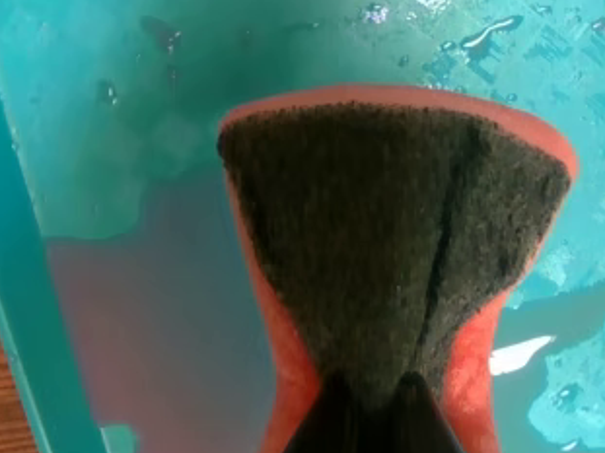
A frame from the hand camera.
<question>In this picture, how far from the camera is the sponge located at (390, 218)?
Options: 89 mm | 177 mm</question>
<answer>89 mm</answer>
<question>So how far away from us is the point at (535, 395) in this picture?
Options: 224 mm | 134 mm</question>
<answer>224 mm</answer>
<question>What's the range from the camera to the point at (199, 370)?
Options: 417 mm | 225 mm</question>
<answer>225 mm</answer>
<question>The point at (279, 265) and the point at (123, 436): how much farther off is the second one?
Options: 259 mm | 140 mm | 886 mm | 479 mm</question>
<answer>140 mm</answer>
<question>Which is closer: the point at (539, 440), the point at (526, 76)?
Options: the point at (539, 440) | the point at (526, 76)</question>
<answer>the point at (526, 76)</answer>
<question>Estimate the camera's range to the point at (224, 333).
Options: 1043 mm | 621 mm | 220 mm | 370 mm</question>
<answer>220 mm</answer>
